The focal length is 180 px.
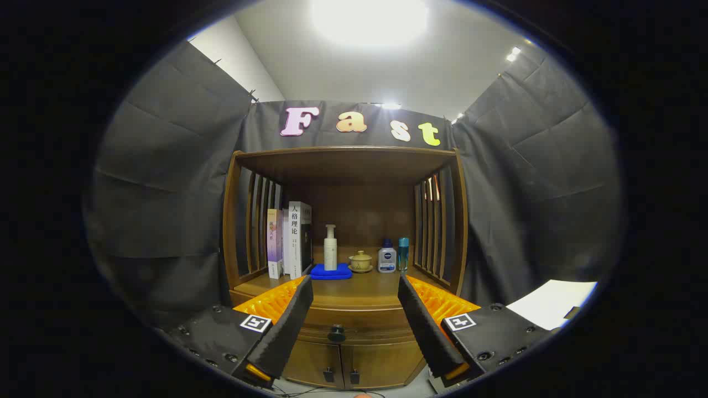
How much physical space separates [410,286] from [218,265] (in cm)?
99.0

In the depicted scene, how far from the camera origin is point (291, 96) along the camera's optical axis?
235.0cm

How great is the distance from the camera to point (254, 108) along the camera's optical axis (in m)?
1.12

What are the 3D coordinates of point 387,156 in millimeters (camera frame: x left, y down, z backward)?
(-67, -136, -409)

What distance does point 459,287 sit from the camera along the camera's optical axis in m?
0.32

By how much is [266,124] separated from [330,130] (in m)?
0.52

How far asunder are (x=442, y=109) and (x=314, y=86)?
2055mm

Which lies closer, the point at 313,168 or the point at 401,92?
the point at 313,168

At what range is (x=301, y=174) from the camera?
55.3 centimetres

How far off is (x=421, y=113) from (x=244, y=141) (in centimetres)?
154.5

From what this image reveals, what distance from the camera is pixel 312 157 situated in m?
0.41

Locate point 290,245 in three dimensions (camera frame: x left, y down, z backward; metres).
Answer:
(0.195, 0.127, -0.481)

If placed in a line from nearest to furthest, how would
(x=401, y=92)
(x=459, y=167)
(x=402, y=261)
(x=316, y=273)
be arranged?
(x=459, y=167) < (x=316, y=273) < (x=402, y=261) < (x=401, y=92)

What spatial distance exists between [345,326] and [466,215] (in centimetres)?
38.2

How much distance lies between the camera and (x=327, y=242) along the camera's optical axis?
22.69 inches

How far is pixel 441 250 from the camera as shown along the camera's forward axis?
45.5 cm

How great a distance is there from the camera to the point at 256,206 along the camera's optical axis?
492 mm

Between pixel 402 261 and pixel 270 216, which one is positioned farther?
pixel 402 261

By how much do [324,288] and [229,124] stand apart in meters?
1.32

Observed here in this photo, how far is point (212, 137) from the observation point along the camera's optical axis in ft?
2.48

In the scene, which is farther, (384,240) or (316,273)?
(384,240)

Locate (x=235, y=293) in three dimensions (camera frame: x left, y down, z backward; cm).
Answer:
(29.7, 24.0, -31.2)

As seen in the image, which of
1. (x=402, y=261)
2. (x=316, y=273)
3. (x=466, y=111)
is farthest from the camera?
(x=466, y=111)
